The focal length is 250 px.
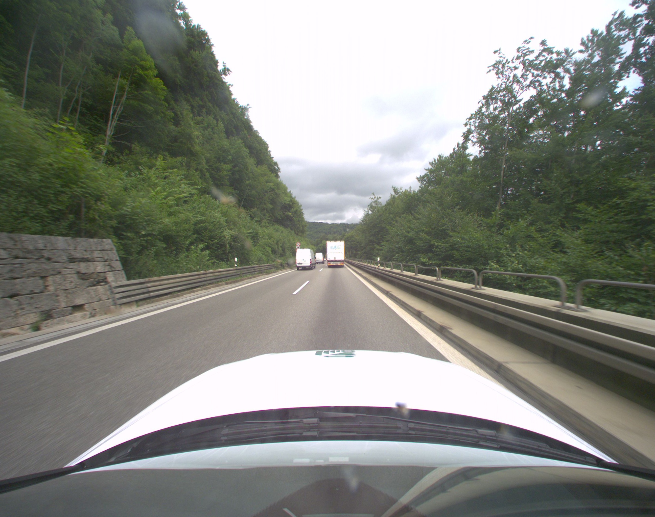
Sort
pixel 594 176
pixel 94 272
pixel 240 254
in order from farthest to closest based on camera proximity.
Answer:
pixel 240 254
pixel 594 176
pixel 94 272

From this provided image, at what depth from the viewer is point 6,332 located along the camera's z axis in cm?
477

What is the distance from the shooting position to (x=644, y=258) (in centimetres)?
727

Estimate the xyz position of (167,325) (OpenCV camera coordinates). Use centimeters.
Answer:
(-390, 160, 580)

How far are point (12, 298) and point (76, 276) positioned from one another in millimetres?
1378

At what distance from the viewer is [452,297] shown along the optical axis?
578 cm

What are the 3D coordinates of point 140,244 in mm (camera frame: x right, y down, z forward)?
(-7626, -495, 9749)

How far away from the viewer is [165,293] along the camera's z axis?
9.37 metres

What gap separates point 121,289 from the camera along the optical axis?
743cm

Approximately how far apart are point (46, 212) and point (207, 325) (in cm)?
513

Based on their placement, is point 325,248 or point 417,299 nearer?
point 417,299

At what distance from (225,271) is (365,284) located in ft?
27.5

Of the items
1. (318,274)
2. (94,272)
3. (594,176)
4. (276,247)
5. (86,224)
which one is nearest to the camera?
(94,272)

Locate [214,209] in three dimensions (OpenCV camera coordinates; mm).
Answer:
(-9417, -3755, 19707)

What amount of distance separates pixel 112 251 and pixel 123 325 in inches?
121

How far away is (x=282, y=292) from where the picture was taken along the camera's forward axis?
1091cm

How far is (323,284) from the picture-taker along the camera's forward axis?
45.8 ft

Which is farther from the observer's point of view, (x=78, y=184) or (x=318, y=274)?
(x=318, y=274)

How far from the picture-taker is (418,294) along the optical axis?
8.38m

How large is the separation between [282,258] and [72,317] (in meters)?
26.0

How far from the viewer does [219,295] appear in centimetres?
1030

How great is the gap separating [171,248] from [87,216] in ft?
15.6

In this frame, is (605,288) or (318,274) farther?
(318,274)
